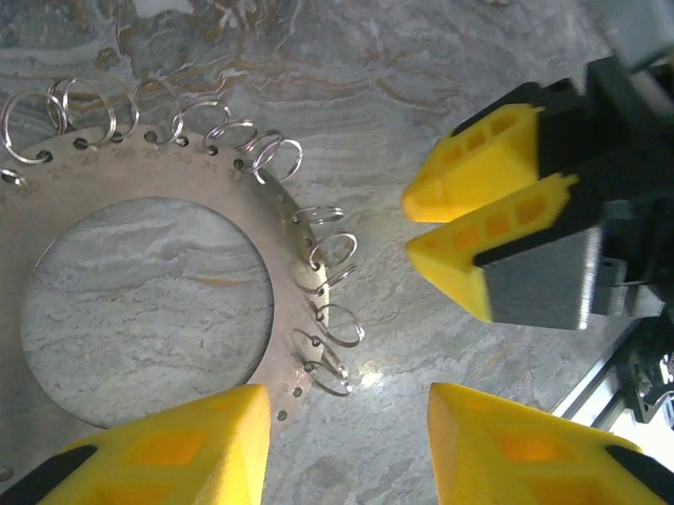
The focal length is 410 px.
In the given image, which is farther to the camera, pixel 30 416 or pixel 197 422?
pixel 30 416

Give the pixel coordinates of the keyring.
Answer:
[212,149]

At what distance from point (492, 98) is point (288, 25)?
5.57 inches

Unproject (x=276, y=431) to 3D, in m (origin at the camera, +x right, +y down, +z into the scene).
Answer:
(-0.028, 0.076, 0.176)

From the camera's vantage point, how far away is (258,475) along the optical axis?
8.5 cm

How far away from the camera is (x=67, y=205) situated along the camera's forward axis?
0.453 feet

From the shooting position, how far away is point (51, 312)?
135 millimetres

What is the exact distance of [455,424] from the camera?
7.2 cm

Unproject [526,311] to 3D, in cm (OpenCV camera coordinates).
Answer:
(6.6, 2.1, 14.7)

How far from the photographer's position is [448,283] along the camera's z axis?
5.96 inches

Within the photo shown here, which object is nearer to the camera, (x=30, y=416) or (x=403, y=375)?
(x=30, y=416)

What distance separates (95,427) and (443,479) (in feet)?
0.400

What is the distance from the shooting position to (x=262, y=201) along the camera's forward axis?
6.86 inches

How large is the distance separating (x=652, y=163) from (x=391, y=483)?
0.181 m

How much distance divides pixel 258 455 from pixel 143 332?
87 mm

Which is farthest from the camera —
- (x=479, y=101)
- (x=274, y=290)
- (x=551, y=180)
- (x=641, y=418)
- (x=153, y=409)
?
(x=641, y=418)

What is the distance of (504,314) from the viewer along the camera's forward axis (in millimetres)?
150

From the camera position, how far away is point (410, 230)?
8.66 inches
